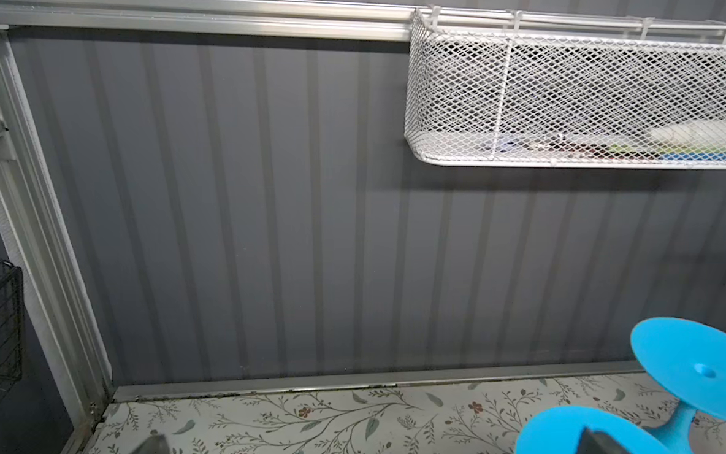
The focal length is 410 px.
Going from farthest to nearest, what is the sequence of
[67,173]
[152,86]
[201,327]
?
1. [201,327]
2. [67,173]
3. [152,86]

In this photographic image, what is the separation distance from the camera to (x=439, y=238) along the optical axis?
557mm

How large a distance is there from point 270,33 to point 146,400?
1.610ft

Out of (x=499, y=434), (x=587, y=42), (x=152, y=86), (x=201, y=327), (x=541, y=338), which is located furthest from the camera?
(x=541, y=338)

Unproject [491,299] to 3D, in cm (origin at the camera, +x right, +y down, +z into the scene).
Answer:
(19.2, 10.0, 60.9)

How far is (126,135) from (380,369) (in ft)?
1.53

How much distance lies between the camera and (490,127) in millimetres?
361

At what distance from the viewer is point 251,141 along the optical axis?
19.00 inches

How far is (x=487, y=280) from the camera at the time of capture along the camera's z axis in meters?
0.59

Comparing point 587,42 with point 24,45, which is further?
point 24,45

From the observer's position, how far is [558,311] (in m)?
0.63

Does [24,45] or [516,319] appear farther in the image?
[516,319]

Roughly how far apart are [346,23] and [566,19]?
0.23 m

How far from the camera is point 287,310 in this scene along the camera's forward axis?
1.947 ft

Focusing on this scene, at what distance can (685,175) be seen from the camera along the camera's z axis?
1.766 feet

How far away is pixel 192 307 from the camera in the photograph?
0.58m

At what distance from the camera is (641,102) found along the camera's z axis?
0.38 m

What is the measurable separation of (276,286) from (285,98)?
24.0 cm

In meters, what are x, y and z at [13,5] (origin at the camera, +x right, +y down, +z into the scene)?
(-0.330, -0.196, 0.396)

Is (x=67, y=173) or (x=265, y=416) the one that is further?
(x=265, y=416)

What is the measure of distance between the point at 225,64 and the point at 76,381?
1.496 feet

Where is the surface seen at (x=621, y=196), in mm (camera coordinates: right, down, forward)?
(351, -39, 546)

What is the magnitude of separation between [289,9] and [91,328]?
1.560ft
